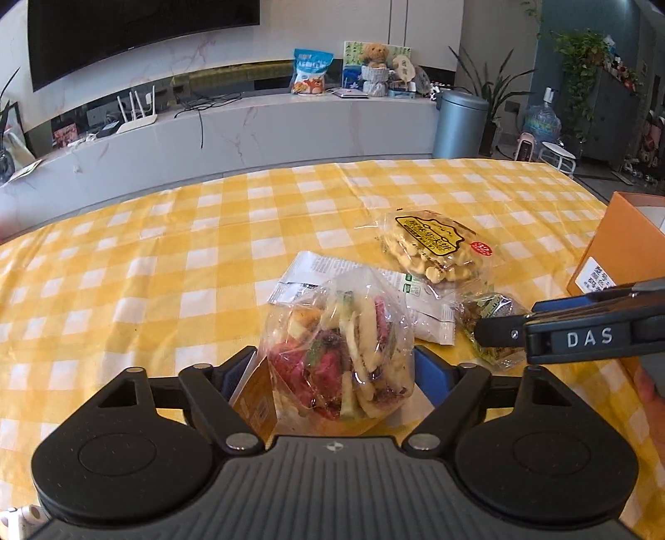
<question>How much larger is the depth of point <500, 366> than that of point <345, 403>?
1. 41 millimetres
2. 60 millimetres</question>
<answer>2</answer>
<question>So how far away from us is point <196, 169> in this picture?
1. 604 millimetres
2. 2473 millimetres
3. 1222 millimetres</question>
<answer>3</answer>
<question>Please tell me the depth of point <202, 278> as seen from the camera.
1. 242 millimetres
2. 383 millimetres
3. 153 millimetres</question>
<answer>1</answer>
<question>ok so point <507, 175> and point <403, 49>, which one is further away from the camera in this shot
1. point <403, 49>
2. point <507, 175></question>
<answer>1</answer>
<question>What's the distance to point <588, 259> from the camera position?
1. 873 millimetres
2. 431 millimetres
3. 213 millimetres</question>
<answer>3</answer>
